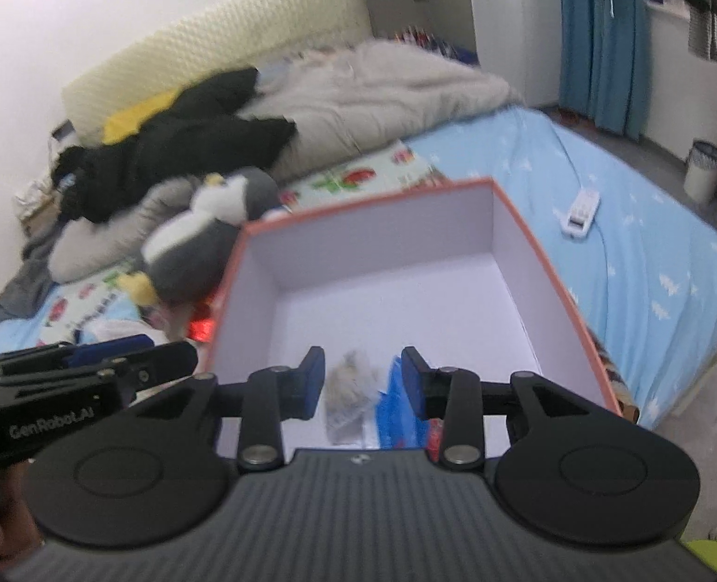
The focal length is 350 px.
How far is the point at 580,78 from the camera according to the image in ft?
5.151

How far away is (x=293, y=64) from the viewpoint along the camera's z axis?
1010 millimetres

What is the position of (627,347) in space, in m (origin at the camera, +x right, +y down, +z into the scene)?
(0.300, 0.068, 0.298)

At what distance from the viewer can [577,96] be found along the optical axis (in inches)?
66.13

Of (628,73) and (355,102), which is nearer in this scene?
(355,102)

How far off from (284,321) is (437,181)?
14.50 inches

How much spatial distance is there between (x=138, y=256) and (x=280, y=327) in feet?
0.964

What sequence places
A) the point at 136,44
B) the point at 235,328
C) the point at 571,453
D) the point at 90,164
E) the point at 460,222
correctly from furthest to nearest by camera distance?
the point at 136,44
the point at 90,164
the point at 460,222
the point at 235,328
the point at 571,453

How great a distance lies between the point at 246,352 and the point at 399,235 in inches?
9.01

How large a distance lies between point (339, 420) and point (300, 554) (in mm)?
292

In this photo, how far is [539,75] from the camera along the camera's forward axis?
164.7 cm

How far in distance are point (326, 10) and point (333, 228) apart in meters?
1.772

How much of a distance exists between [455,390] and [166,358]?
0.135 metres

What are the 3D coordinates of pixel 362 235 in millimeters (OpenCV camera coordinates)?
(5, -68, 423)

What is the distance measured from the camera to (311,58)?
103.9 cm

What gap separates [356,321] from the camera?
42.5 cm

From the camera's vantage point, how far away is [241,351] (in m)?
0.347

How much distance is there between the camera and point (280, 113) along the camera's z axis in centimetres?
75.8

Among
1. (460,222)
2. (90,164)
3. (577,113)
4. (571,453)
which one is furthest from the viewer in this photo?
(577,113)

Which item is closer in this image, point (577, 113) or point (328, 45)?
point (328, 45)

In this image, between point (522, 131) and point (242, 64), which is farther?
point (242, 64)

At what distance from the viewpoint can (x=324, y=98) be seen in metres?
0.792

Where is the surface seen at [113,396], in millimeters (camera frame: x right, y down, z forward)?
(-92, 41, 102)
